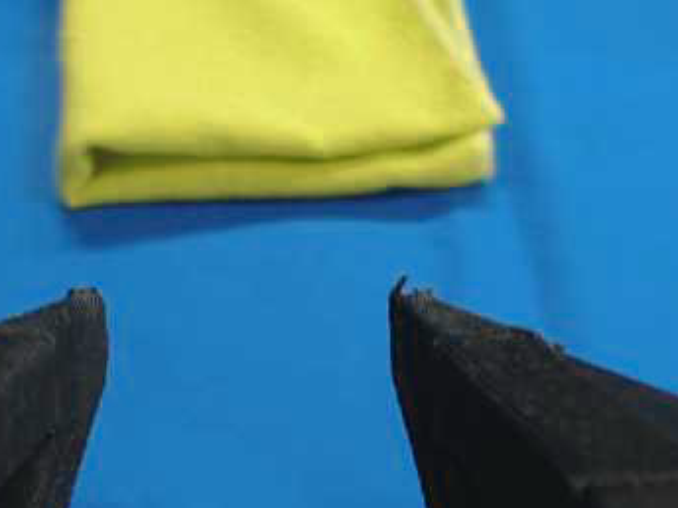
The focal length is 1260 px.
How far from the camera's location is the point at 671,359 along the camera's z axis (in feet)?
1.204

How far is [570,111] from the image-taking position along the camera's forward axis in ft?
1.442

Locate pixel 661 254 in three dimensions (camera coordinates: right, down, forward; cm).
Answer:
(9.9, 0.0, 39.4)

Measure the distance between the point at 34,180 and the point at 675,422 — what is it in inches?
13.20

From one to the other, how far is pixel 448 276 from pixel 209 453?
0.094m

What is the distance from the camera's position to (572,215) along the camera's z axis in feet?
1.326

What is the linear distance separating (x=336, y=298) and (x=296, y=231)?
0.102 ft

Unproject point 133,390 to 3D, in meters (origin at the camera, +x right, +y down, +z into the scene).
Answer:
(-0.060, 0.040, 0.364)

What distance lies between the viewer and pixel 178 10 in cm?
44.0

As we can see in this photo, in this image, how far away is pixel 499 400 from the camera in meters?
0.116

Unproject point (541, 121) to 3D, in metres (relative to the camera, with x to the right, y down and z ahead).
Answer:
(0.069, -0.045, 0.436)

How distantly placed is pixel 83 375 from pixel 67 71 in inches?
11.21

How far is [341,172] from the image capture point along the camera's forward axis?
407 millimetres

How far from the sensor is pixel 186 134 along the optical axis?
15.55 inches

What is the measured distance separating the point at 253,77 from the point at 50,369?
293 millimetres

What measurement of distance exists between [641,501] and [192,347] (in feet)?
0.950

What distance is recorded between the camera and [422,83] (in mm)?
423

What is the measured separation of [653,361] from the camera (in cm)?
36.6
